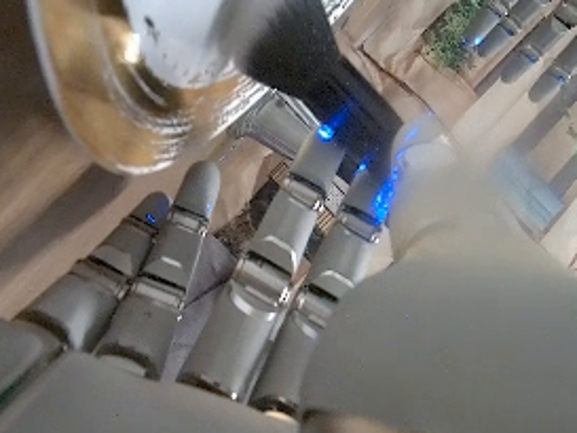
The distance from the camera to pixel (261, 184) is 27 in.
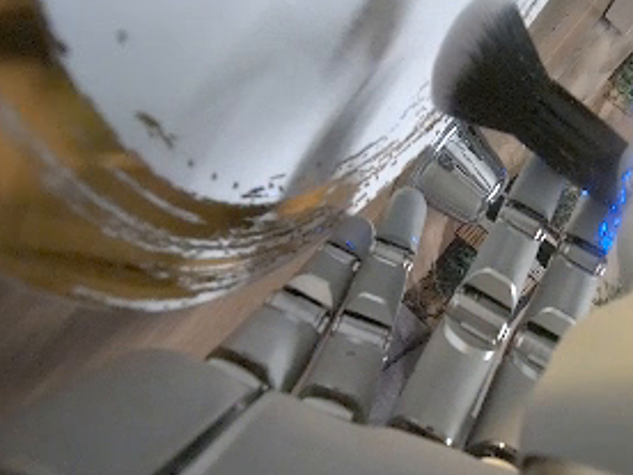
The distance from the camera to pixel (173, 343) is 7 in.
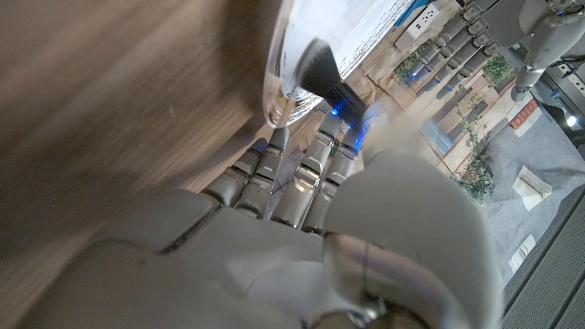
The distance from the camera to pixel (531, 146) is 31 in.
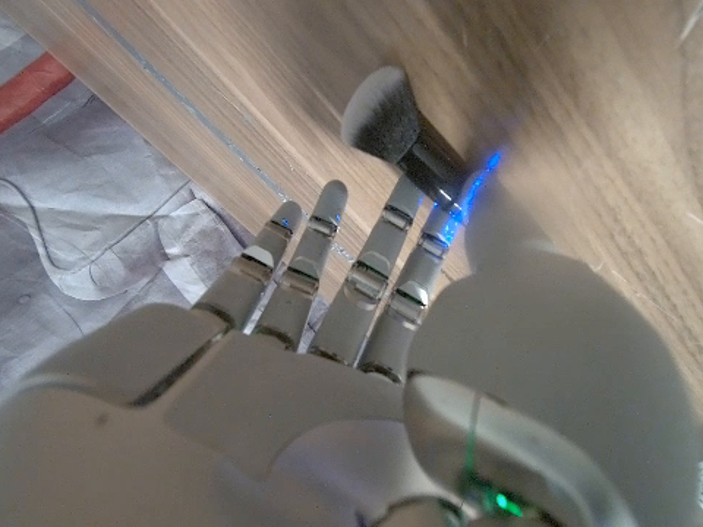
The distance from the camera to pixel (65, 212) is 18 in.
